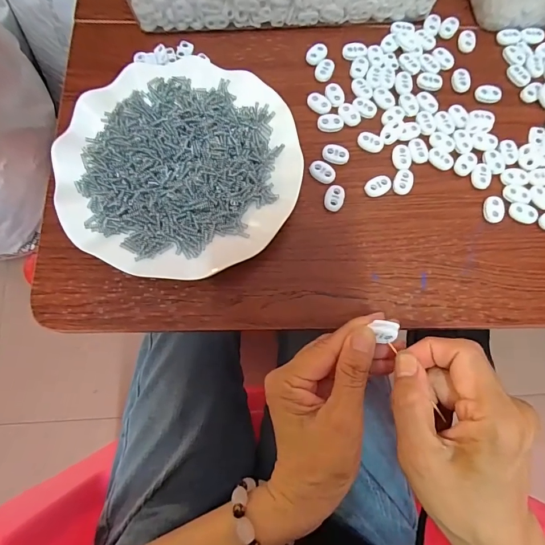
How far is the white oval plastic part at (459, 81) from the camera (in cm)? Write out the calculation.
Opposite edges: (460, 68), (460, 93)
Physical size ≈ 2.3 cm
Apparent size = 93 − 68 = 25 px
Focal length ≈ 370 px
Depth = focal length × physical size ÷ apparent size = 370 × 2.3 ÷ 25 = 34.0 cm
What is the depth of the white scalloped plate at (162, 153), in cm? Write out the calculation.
Opposite edges: (51, 164), (304, 164)
Physical size ≈ 19.9 cm
Apparent size = 304 − 51 = 253 px
Depth = focal length × physical size ÷ apparent size = 370 × 19.9 ÷ 253 = 29.1 cm
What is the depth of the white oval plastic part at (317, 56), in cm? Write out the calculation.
Opposite edges: (306, 62), (326, 46)
Physical size ≈ 2.3 cm
Apparent size = √((326 − 306)² + (62 − 46)²) = 26 px
Depth = focal length × physical size ÷ apparent size = 370 × 2.3 ÷ 26 = 32.7 cm
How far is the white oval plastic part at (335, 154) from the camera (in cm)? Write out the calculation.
Opposite edges: (321, 154), (349, 154)
Physical size ≈ 2.4 cm
Apparent size = 349 − 321 = 28 px
Depth = focal length × physical size ÷ apparent size = 370 × 2.4 ÷ 28 = 31.7 cm
